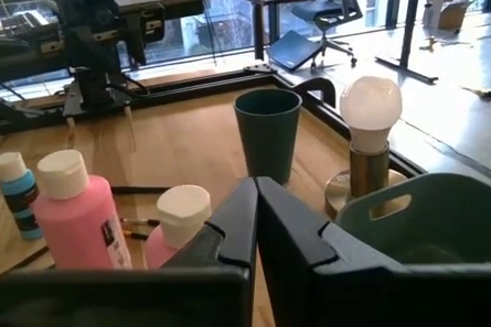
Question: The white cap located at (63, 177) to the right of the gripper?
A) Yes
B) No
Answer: B) No

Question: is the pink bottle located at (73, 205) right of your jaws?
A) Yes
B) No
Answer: B) No

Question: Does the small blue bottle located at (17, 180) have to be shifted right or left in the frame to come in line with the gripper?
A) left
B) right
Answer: B) right

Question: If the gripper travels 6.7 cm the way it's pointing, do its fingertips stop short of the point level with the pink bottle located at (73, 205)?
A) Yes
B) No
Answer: A) Yes

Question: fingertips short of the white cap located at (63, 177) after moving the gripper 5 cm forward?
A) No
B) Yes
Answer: B) Yes

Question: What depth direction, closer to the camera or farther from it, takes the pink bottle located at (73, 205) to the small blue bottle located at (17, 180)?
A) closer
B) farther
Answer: B) farther

